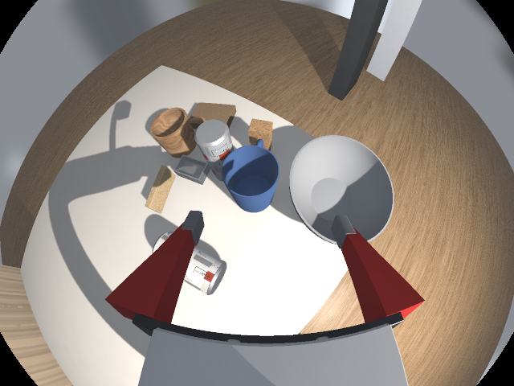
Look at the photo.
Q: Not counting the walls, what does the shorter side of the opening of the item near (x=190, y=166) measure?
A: roughly 4 cm
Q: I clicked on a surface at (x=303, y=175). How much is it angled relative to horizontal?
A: roughly 49°
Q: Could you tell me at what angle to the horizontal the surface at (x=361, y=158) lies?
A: roughly 66°
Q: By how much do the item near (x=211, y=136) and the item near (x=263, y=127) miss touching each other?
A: roughly 4 cm
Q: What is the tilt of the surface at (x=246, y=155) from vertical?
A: roughly 1°
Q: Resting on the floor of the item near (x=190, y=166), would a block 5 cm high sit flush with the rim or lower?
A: no
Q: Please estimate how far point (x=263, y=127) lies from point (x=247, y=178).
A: roughly 11 cm
